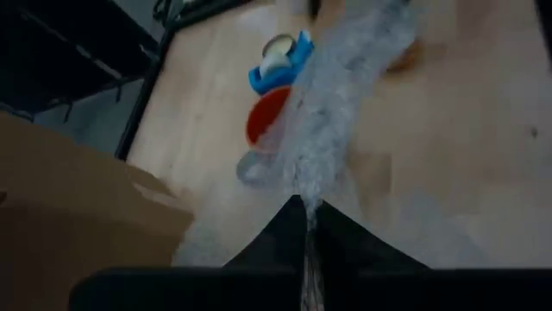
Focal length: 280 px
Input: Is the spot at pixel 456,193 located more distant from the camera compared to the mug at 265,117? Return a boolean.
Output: false
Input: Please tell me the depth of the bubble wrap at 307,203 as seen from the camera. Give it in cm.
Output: about 10 cm
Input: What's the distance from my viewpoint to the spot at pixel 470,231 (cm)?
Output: about 27 cm
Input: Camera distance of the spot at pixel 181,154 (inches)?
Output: about 21 in
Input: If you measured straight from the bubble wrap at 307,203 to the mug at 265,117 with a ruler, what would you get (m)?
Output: about 0.27 m
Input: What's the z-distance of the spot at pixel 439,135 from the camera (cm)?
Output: about 32 cm
